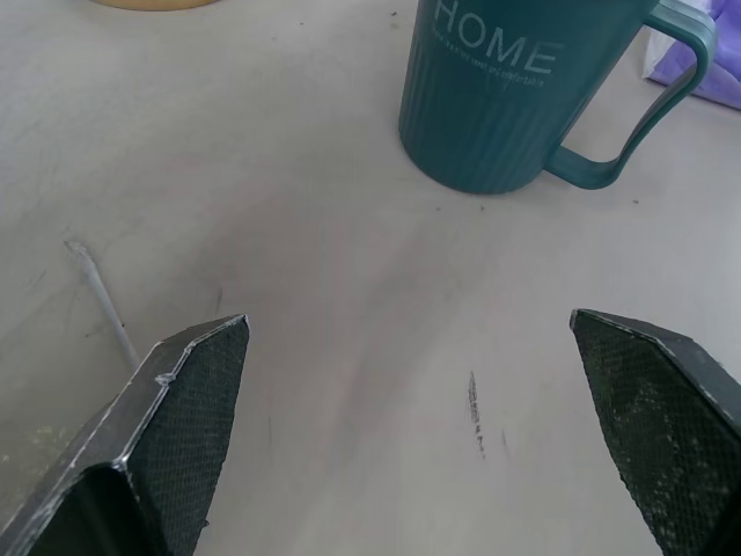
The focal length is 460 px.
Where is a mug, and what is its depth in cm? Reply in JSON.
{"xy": [505, 72], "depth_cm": 14.1}
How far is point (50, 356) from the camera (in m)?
0.140
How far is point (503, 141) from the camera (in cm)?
16.7
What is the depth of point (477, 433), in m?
0.144
